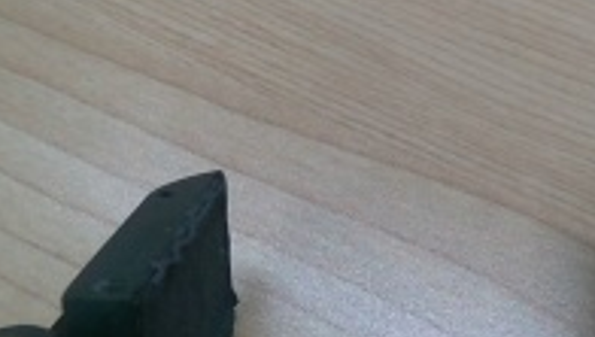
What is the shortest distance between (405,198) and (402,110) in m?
0.019

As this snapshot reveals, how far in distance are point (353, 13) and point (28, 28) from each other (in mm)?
71

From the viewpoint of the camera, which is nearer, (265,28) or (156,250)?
(156,250)

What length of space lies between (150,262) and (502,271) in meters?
0.062

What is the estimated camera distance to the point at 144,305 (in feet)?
0.214

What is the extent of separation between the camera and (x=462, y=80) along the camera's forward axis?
5.07 inches

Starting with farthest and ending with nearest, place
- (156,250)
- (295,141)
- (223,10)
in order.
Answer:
(223,10) → (295,141) → (156,250)

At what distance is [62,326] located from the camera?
67mm

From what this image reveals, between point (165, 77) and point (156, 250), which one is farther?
point (165, 77)

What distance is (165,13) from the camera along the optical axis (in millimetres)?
148

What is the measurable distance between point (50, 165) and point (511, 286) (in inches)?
3.46

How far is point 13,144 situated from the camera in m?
0.135

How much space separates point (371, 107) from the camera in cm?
12.8

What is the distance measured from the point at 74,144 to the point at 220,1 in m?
0.044

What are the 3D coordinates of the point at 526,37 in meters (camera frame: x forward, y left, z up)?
(0.132, -0.047, 0.027)

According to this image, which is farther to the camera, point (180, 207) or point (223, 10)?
point (223, 10)

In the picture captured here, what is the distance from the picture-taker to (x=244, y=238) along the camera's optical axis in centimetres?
11.7

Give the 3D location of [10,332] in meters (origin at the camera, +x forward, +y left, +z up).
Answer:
(0.067, 0.028, -0.016)

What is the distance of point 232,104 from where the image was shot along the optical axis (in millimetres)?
133

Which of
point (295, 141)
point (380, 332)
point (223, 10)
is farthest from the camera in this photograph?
point (223, 10)

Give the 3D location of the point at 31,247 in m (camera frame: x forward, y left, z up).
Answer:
(0.122, 0.047, -0.014)

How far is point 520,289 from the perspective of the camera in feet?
0.344
